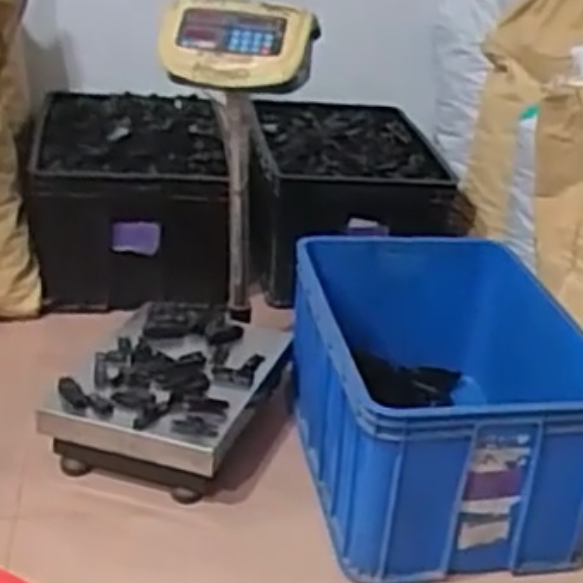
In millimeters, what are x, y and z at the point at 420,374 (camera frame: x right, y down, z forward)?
(255, 163, 1971)

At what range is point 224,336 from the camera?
6.076 feet

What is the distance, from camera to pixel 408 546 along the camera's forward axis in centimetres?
145.5

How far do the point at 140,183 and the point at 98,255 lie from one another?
6.52 inches

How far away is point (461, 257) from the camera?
1.818 m

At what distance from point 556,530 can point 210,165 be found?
1.088 metres

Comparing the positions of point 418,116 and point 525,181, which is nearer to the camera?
point 525,181

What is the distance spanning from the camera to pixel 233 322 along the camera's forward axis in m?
1.914

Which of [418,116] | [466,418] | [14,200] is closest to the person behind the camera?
[466,418]

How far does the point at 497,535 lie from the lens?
4.780 feet

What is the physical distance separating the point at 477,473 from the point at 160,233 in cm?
90.4

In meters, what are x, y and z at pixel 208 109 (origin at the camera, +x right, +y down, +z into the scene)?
(-0.188, -0.419, 2.353)

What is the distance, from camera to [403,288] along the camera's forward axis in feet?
6.195

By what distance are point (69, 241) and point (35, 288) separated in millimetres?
113

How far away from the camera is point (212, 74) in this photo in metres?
1.708

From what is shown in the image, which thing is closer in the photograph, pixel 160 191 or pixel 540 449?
pixel 540 449

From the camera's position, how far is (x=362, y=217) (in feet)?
7.168

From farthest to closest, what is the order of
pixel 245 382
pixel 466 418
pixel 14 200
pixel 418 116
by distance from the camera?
pixel 418 116, pixel 14 200, pixel 245 382, pixel 466 418

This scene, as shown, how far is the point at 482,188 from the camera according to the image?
2.386 meters

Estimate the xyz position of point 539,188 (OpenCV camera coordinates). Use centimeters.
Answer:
(48.9, -20.5, 195.6)

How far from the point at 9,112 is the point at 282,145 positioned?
609mm

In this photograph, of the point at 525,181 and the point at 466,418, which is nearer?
the point at 466,418

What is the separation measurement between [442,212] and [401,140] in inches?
12.45
